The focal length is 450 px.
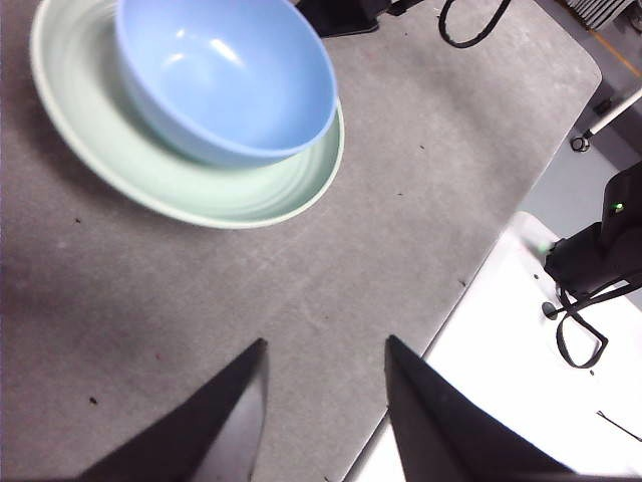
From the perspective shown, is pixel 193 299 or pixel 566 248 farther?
pixel 566 248

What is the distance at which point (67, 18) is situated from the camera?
1.000 feet

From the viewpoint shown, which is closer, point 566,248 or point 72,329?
point 72,329

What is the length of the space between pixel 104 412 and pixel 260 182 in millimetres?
200

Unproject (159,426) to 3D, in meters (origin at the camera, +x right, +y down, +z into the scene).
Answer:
(-0.029, 0.032, 0.079)

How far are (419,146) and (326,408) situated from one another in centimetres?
30.2

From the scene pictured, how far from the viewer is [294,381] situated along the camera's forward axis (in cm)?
32.7

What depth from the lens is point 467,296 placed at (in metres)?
0.430

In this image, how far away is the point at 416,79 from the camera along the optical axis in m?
0.555

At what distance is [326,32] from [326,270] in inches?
11.12

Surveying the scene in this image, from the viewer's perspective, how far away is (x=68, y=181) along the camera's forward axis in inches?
12.67

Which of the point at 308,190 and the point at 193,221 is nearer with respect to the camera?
the point at 193,221

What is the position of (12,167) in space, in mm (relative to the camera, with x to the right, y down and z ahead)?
(-215, -51, 311)

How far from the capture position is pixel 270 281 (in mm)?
354

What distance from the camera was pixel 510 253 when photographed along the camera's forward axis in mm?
480

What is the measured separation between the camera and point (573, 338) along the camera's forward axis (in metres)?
0.461

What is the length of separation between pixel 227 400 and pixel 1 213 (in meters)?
0.287

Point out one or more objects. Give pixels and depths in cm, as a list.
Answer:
- plate (202,192): 34.7 cm
